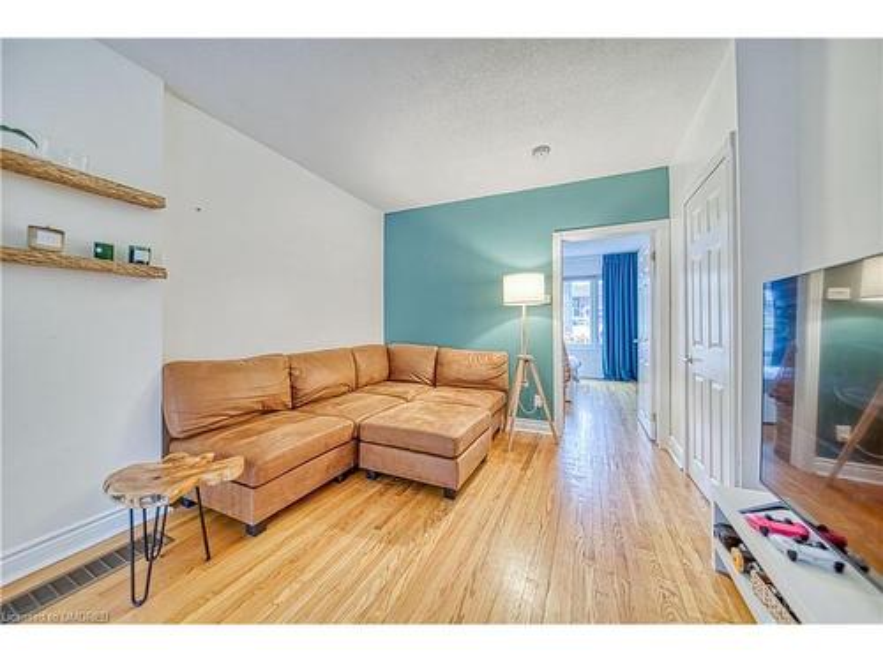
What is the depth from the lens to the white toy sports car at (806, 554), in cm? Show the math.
Edge pixels: (769, 541), (844, 563)
True span across the line of sight ≈ 23.8 cm
Apparent span = sqrt((844 - 769)^2 + (563 - 541)^2) = 78 px
Focal length ≈ 330 px
Distance from the camera = focal length * true span / apparent span = 330 * 23.8 / 78 = 100.7 cm
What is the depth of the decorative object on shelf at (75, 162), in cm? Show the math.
Edge pixels: (62, 161), (89, 161)
True span across the line of sight ≈ 12.1 cm
Apparent span = 89 - 62 = 27 px
Distance from the camera = focal length * true span / apparent span = 330 * 12.1 / 27 = 147.9 cm
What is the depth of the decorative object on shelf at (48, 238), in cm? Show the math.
Edge pixels: (27, 236), (64, 240)
True span across the line of sight ≈ 16.1 cm
Apparent span = sqrt((64 - 27)^2 + (240 - 236)^2) = 37 px
Distance from the camera = focal length * true span / apparent span = 330 * 16.1 / 37 = 143.6 cm
